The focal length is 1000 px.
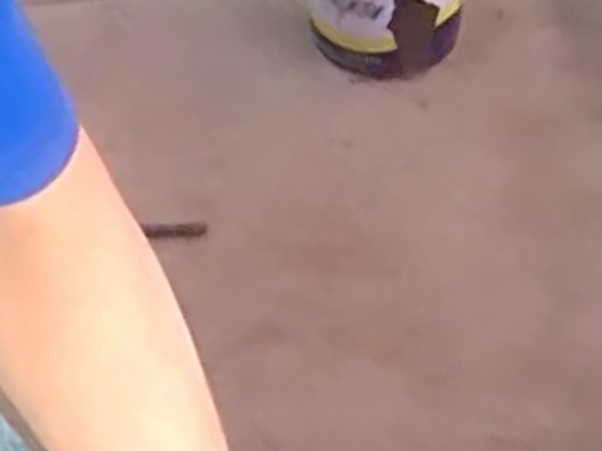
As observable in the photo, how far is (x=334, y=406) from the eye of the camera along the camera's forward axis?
4.540ft

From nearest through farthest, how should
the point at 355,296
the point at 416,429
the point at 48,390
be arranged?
the point at 48,390 → the point at 416,429 → the point at 355,296

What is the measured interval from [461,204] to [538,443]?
373mm

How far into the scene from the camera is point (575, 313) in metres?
1.385

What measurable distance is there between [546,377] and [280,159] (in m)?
0.551

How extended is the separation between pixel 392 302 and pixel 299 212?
0.214 metres

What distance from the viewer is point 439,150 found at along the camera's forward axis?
1539 mm

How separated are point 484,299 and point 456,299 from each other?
1.56 inches

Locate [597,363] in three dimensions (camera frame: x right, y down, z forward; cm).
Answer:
(40.7, 18.9, 135.5)

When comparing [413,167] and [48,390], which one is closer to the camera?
[48,390]

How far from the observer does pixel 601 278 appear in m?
1.403

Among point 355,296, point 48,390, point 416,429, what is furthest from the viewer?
point 355,296

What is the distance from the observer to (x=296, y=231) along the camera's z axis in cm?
154.5

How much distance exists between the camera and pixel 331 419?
53.90 inches

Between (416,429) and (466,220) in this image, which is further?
(466,220)

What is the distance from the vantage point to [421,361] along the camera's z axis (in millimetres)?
1407

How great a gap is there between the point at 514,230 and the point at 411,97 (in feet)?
0.950

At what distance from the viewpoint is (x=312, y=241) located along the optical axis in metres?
1.532

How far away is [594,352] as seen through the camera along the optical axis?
4.467ft

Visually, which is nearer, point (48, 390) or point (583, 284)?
point (48, 390)

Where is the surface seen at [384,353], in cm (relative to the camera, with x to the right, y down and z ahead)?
(11.9, 18.2, 142.2)

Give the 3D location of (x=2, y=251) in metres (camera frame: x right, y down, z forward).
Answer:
(-0.104, 0.009, 0.357)

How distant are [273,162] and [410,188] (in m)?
0.234
